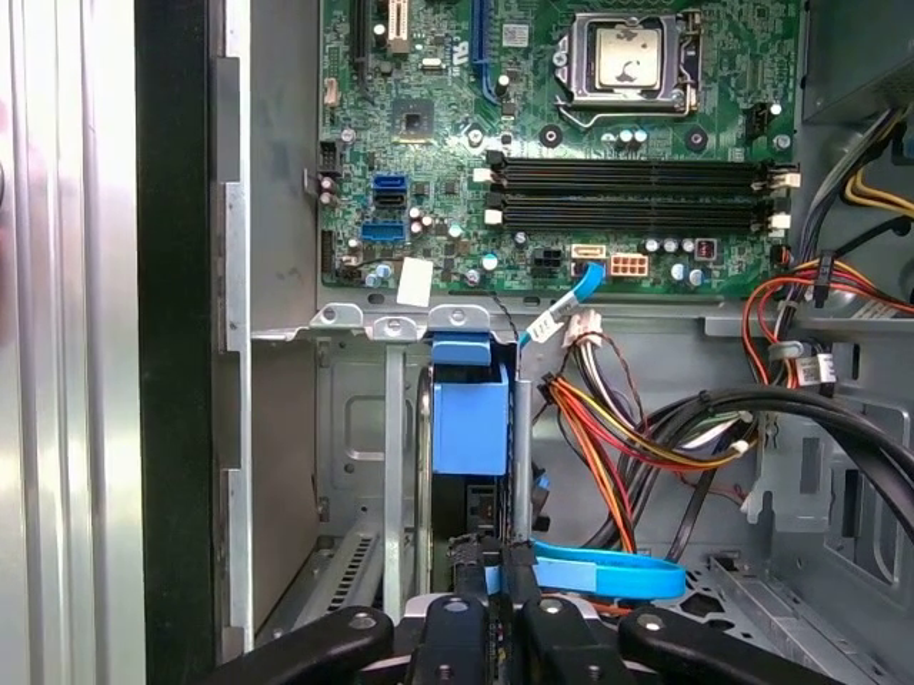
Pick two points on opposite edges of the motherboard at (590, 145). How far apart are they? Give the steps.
Physical size ~ 24.8 cm
Endpoints: (321, 142), (792, 148)
Size in pixels = sqrt((792 - 321)**2 + (148 - 142)**2) = 471 px
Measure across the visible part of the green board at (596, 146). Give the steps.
Physical size ~ 22.9 cm
Endpoints: (340, 146), (774, 146)
Size in pixels = 774 - 340 = 434 px
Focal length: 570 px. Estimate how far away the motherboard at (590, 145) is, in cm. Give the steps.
Distance from the camera = focal length * physical size / size in pixels = 570 * 24.8 / 471 = 30.0 cm
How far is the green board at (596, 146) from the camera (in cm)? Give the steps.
Distance from the camera = focal length * physical size / size in pixels = 570 * 22.9 / 434 = 30.1 cm
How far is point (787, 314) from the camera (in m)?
0.28
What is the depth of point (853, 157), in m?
0.28
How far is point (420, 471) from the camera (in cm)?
16.9
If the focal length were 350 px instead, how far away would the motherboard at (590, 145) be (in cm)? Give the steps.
Distance from the camera = focal length * physical size / size in pixels = 350 * 24.8 / 471 = 18.4 cm
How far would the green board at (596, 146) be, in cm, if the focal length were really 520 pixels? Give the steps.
Distance from the camera = focal length * physical size / size in pixels = 520 * 22.9 / 434 = 27.4 cm
